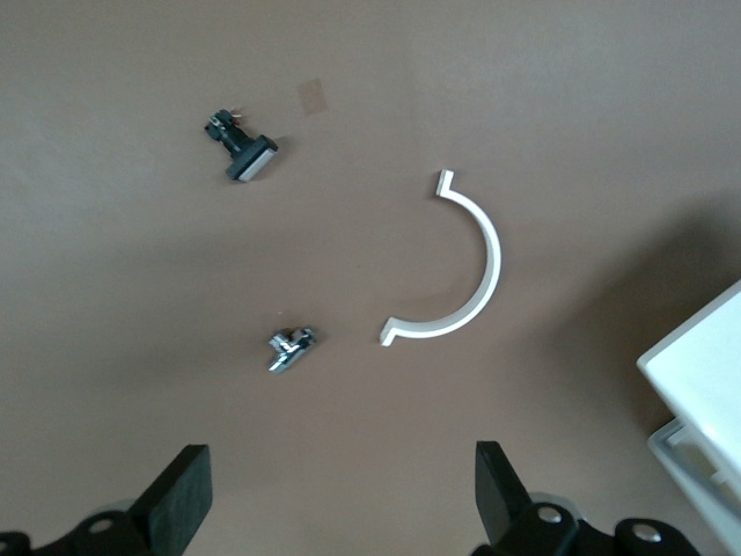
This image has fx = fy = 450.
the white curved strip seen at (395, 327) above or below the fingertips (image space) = above
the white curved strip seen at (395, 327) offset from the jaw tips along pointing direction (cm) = 31.5
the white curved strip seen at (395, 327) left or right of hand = right
